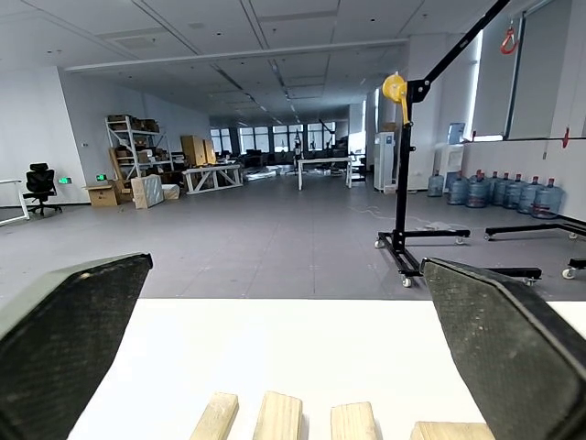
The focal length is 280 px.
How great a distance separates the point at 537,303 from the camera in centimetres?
5.6

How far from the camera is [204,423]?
0.247 metres

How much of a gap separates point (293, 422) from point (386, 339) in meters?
0.166

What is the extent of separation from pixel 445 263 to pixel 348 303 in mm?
363

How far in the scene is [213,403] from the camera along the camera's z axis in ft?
0.874

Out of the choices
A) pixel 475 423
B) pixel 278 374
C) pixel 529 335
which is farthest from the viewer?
pixel 278 374

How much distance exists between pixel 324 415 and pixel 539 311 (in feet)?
0.830

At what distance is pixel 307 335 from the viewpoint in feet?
1.202

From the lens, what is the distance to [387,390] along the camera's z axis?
281 mm

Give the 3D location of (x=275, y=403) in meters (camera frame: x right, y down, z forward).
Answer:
(-0.016, 0.150, 0.256)

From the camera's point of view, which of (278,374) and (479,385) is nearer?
(479,385)

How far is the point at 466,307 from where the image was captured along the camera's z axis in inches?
2.83

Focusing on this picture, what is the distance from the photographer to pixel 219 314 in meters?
0.420

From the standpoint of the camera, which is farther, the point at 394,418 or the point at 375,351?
the point at 375,351

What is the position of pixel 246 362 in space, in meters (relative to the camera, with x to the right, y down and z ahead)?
(-0.054, 0.143, 0.326)

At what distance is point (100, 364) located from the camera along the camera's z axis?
7.1cm

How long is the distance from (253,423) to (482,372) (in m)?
0.245

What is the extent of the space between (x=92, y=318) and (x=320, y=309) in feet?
1.232

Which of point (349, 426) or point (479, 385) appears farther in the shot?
point (349, 426)

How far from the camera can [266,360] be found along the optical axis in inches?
12.89

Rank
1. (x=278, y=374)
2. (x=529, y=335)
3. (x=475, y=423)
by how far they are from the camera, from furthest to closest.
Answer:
(x=278, y=374), (x=475, y=423), (x=529, y=335)

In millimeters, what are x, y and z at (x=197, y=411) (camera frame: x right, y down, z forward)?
(-92, 165, 269)

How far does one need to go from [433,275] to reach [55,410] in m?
0.100
